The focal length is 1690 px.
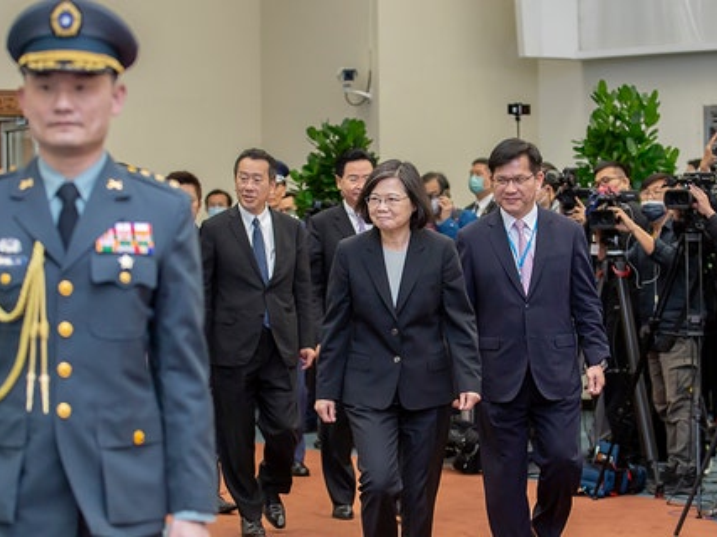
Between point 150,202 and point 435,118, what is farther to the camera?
point 435,118

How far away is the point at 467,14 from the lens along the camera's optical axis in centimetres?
1646

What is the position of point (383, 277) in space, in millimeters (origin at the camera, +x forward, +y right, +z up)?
(7312, 109, -40)

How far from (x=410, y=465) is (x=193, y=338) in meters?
3.60

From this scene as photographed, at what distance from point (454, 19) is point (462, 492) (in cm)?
740

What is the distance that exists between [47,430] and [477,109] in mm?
13182

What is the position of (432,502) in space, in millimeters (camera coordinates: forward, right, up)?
(7256, 318, -1009)

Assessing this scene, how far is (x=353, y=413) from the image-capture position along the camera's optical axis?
721cm

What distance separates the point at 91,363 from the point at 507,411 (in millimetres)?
4110

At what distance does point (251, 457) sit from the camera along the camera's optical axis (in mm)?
8730

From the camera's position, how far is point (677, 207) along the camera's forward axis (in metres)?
8.72

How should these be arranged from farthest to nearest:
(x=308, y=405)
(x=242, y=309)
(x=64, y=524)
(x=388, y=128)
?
(x=388, y=128), (x=308, y=405), (x=242, y=309), (x=64, y=524)

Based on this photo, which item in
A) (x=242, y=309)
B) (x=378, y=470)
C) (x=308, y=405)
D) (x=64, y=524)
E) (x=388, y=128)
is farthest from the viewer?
(x=388, y=128)

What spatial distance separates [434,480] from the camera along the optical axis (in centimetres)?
728

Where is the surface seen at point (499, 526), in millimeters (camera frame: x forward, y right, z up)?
(7555, 633, -1156)

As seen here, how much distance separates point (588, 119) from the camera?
1602 centimetres

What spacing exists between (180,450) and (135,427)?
0.37 feet

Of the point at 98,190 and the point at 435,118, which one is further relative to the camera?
the point at 435,118

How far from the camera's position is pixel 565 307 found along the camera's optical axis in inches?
301

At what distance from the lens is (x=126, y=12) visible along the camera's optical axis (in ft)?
57.6

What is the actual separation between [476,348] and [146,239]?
3702mm

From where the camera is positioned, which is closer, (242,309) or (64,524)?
(64,524)

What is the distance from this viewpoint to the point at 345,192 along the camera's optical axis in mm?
9977
